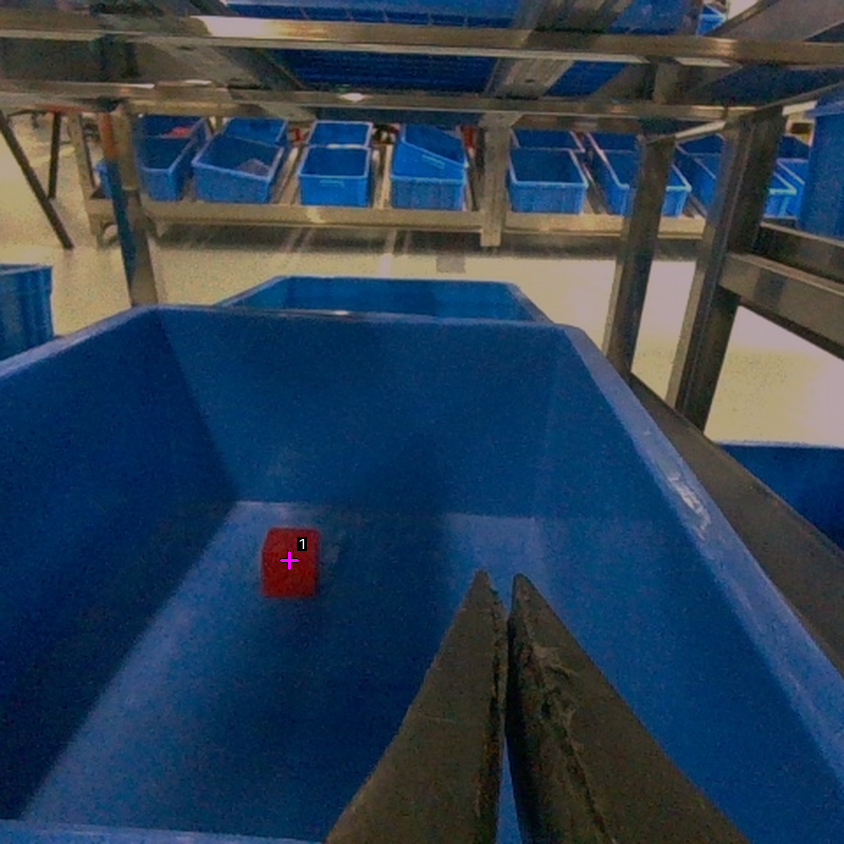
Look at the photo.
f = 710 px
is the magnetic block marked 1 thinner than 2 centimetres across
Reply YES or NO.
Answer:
NO.
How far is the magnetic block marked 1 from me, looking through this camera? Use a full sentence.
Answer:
The camera depth at the magnetic block marked 1 is 47.1 centimetres.
